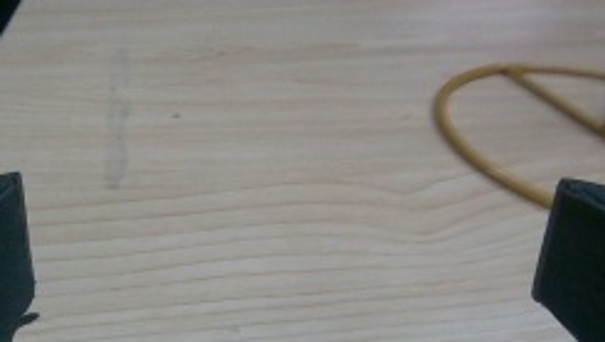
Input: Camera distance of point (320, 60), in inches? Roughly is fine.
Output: The camera is 13 in from point (320, 60).
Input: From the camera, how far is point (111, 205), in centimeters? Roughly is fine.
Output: Roughly 20 cm.
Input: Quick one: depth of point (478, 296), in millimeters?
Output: That's 181 mm.
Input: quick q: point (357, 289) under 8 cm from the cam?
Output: No.
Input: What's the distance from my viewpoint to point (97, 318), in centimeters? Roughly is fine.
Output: Estimated at 15 cm.
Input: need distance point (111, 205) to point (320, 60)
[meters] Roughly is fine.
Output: Approximately 0.19 m.
